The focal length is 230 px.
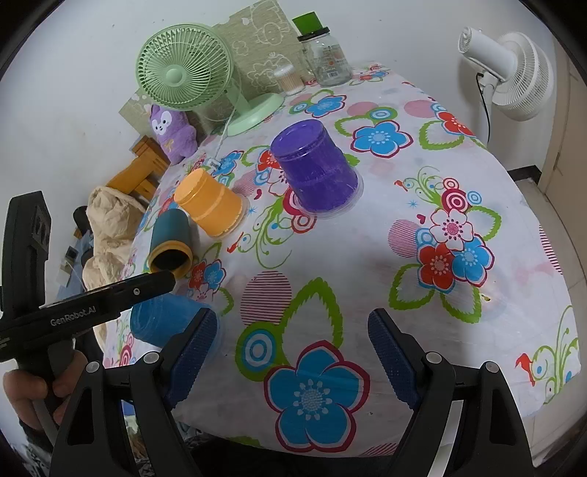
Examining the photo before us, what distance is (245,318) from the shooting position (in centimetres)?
21.2

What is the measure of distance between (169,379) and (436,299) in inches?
6.70

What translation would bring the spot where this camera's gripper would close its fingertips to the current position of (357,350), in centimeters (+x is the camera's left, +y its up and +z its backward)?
(-4.8, -3.8, -2.2)

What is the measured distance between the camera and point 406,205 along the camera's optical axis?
0.19m

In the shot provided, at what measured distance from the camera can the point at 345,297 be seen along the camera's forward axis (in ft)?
0.58

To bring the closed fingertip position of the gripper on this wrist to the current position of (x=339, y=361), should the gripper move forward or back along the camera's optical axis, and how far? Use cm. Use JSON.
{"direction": "forward", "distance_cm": 2.4}

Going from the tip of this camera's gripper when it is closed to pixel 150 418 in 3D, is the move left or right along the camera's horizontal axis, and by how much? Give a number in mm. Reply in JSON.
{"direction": "left", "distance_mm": 40}

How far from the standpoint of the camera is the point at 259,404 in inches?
6.32

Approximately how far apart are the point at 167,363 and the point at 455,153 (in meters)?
0.30

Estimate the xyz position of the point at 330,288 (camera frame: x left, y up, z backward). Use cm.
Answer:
(-3.3, -3.2, -18.7)

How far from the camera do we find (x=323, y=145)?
0.17 m

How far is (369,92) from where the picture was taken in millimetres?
325

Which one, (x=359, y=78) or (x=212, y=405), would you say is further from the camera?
(x=359, y=78)

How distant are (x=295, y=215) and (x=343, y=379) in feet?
0.57

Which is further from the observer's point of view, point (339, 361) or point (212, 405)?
point (212, 405)

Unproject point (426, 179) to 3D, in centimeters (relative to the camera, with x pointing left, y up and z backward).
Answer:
(-13.6, 7.1, -19.0)

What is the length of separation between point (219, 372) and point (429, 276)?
0.21 metres

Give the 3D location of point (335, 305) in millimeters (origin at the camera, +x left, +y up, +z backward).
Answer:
(-36, -45, -178)

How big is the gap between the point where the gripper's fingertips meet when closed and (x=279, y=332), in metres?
0.07

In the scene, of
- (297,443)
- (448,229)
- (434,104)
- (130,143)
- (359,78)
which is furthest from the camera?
(130,143)

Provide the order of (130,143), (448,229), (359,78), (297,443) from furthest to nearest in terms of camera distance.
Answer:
(130,143) > (359,78) > (448,229) > (297,443)

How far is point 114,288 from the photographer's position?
112 mm

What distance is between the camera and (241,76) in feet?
1.58

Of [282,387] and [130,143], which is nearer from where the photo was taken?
[282,387]

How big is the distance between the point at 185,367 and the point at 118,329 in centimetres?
41.5

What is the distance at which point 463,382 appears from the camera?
54 millimetres

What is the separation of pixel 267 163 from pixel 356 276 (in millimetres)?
242
